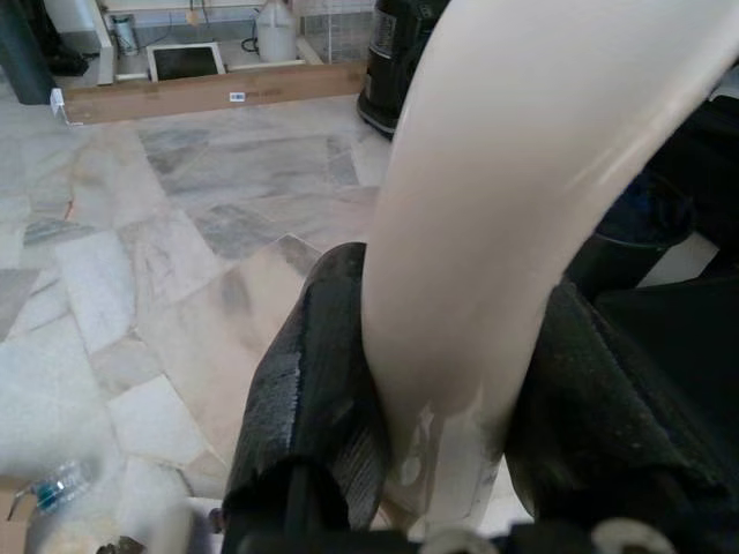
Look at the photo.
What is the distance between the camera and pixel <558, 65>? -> 6.7 cm.
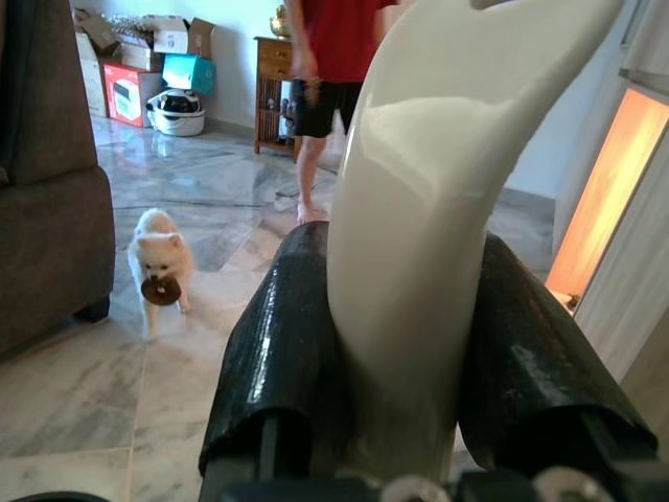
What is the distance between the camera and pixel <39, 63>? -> 84.0 cm.
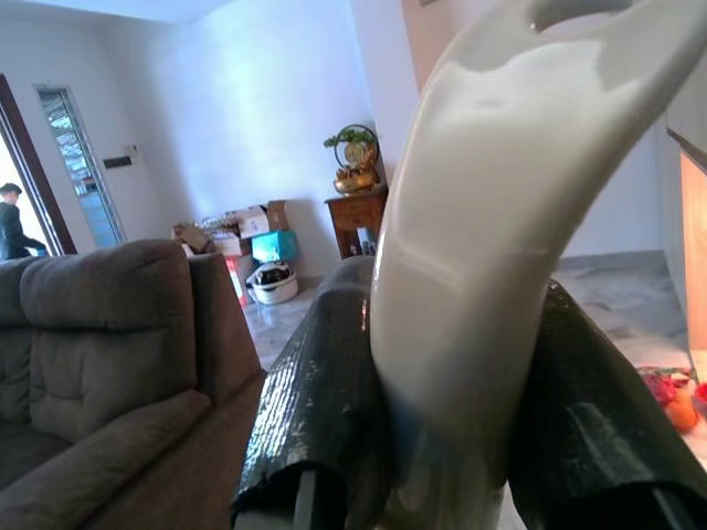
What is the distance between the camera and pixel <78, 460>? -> 94.7 cm.
